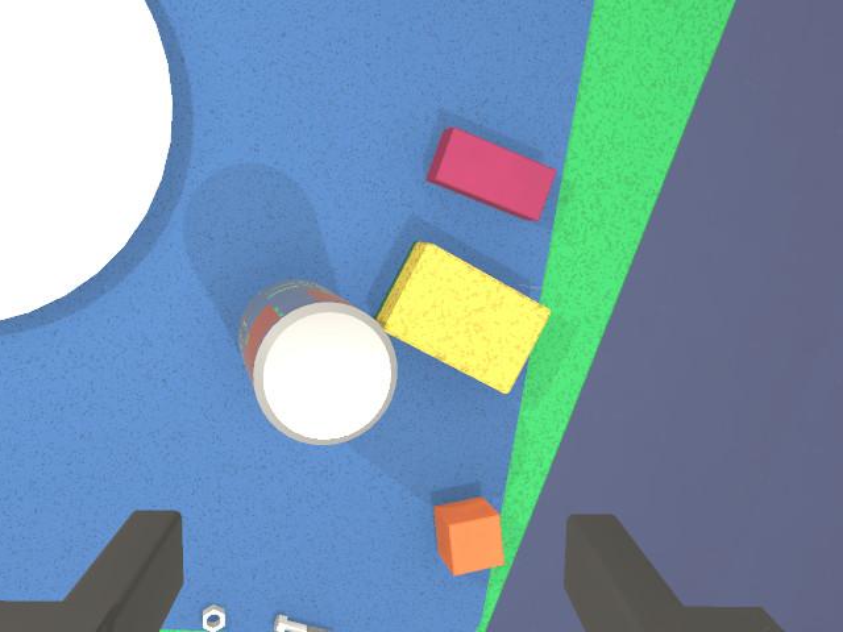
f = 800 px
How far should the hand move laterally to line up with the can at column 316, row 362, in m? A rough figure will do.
Left by 0.03 m

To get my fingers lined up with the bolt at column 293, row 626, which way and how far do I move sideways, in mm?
Left by 51 mm

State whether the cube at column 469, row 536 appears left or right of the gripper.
Right

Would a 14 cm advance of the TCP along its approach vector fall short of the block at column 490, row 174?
Yes

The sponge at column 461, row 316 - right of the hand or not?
Yes

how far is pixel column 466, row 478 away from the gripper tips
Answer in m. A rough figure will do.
0.35 m

